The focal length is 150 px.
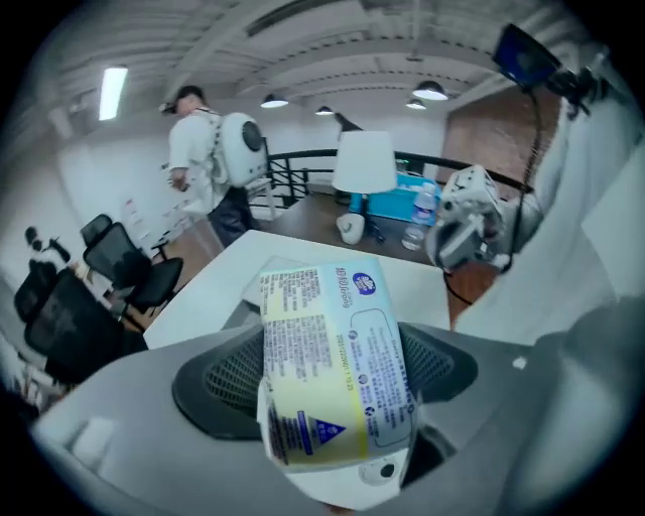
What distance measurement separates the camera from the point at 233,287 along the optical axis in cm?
42.6

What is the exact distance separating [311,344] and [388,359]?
1.64 inches

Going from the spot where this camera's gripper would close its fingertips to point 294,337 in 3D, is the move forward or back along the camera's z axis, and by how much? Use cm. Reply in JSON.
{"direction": "back", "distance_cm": 3.3}

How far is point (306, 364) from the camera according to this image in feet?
0.227

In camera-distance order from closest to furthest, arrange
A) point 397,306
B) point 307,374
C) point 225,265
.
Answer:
1. point 307,374
2. point 397,306
3. point 225,265

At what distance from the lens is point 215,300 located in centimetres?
38.9

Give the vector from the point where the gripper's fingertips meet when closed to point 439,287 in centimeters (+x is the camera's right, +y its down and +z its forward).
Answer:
(32.5, 4.1, 27.2)

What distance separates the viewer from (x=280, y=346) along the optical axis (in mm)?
75

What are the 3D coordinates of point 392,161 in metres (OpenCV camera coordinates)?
(0.205, -0.290, 0.408)

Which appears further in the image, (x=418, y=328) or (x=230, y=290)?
(x=230, y=290)

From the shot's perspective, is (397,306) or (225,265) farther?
(225,265)

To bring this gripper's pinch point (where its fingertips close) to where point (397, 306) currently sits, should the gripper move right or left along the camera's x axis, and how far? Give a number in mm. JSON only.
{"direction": "right", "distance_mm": 177}

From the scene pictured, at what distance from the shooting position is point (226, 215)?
86.6 centimetres

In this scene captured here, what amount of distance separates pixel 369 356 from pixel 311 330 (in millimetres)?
34

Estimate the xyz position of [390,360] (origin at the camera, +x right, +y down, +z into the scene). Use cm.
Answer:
(3.4, 5.5, 6.8)

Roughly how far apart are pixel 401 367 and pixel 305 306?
0.208ft

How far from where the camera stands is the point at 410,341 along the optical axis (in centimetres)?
6.6

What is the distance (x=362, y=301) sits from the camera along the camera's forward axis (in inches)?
3.39

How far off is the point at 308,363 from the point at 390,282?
0.404 metres

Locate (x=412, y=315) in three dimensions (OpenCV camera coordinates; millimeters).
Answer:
(216, 152, 337)

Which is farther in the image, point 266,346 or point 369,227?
point 369,227

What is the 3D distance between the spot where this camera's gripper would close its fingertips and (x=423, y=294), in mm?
378

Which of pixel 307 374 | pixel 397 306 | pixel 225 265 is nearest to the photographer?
pixel 307 374

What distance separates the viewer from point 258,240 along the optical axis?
1.986 ft

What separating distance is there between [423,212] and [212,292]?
0.736m

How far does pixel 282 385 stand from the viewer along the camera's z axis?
6.4cm

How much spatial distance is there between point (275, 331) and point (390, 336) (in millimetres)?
64
